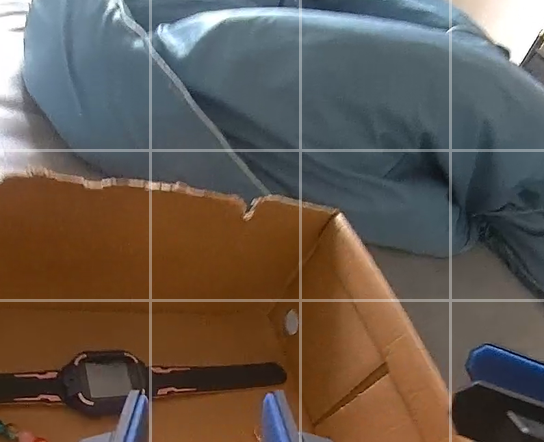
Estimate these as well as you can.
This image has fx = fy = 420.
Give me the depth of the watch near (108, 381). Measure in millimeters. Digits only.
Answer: 219
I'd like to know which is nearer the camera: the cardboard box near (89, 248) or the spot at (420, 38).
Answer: cardboard box near (89, 248)
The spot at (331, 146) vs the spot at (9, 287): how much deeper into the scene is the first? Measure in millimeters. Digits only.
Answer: 183
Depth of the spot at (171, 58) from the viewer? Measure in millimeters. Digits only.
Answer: 378
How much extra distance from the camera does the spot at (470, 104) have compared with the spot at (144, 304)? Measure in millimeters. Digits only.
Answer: 132
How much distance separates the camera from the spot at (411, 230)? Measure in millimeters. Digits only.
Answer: 495
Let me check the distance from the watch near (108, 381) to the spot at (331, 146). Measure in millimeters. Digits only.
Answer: 293
